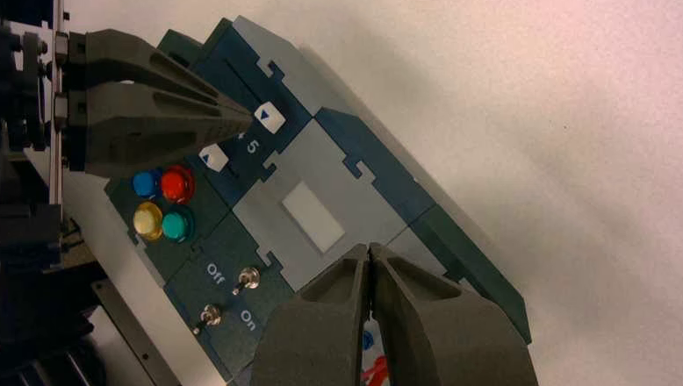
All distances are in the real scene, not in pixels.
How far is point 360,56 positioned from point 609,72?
0.192 metres

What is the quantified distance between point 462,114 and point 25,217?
278mm

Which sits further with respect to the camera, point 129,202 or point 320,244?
point 129,202

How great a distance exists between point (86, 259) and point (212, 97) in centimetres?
57.5

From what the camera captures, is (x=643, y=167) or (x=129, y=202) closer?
(x=643, y=167)

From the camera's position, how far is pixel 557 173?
0.277m

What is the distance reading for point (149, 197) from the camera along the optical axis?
320mm

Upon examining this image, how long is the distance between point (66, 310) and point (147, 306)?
0.157 m

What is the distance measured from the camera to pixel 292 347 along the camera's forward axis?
0.071 meters

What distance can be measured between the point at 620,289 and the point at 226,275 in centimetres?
29.7

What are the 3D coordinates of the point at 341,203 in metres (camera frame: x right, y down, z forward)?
(0.000, 0.007, 0.256)

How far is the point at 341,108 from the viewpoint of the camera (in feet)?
0.966

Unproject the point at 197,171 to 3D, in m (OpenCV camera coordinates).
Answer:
(-0.115, -0.017, 0.302)

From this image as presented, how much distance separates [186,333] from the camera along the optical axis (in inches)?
17.25

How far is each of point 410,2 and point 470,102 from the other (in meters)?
0.100

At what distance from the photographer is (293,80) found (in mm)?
262

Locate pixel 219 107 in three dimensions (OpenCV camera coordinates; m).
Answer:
(-0.065, -0.046, 0.202)

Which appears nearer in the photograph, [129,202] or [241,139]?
[241,139]

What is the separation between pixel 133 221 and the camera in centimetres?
33.3

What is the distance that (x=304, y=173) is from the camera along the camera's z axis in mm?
265

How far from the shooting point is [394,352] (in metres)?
0.110
